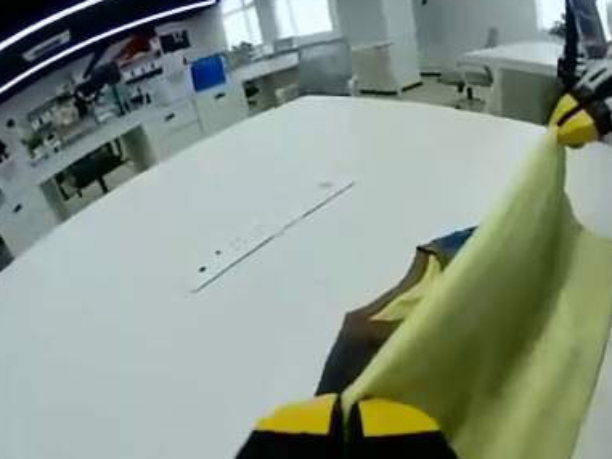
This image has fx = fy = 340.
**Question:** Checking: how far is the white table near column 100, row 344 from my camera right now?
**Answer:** 13.8 in.

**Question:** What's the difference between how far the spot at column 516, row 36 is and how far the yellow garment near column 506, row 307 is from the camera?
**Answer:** 122.7 in.

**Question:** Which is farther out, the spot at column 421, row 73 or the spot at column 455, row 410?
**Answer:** The spot at column 421, row 73.

